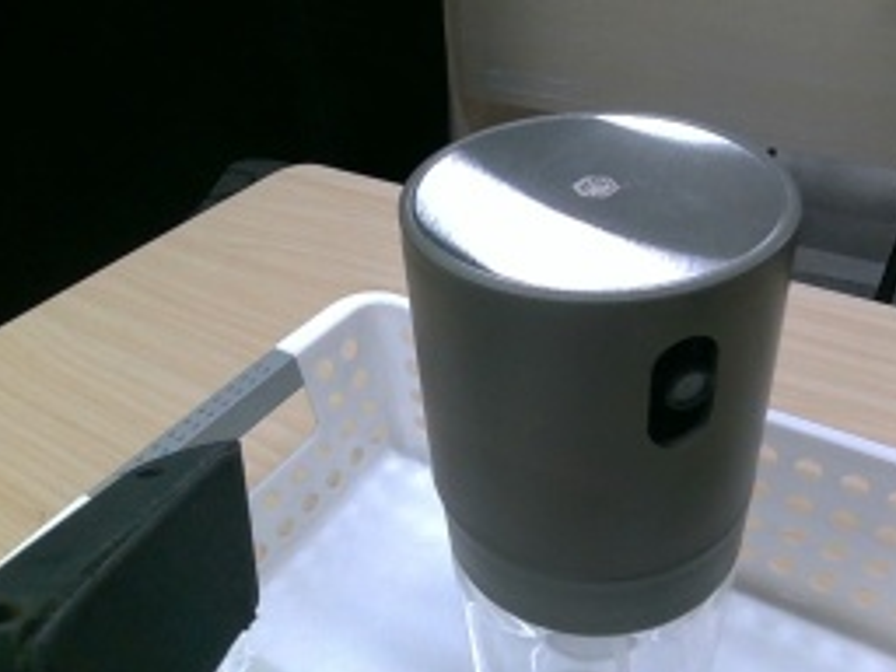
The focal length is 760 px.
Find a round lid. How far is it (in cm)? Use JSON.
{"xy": [579, 201], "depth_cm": 10.4}
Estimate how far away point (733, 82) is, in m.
1.63
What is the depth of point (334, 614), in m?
0.28
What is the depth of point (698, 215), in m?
0.10
